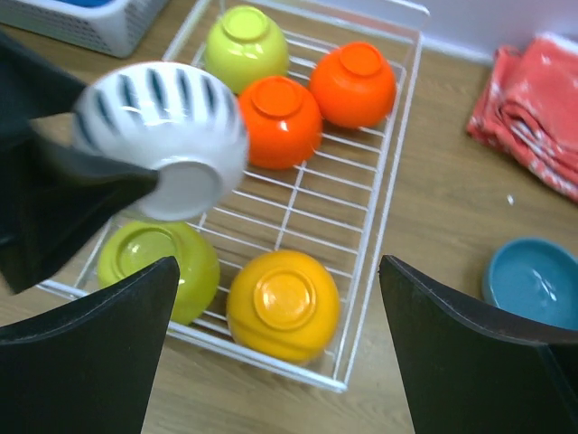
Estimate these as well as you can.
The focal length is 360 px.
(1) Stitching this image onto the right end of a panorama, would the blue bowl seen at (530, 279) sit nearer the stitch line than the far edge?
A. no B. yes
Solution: A. no
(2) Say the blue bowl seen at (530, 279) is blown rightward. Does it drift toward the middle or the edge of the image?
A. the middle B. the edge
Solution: B. the edge
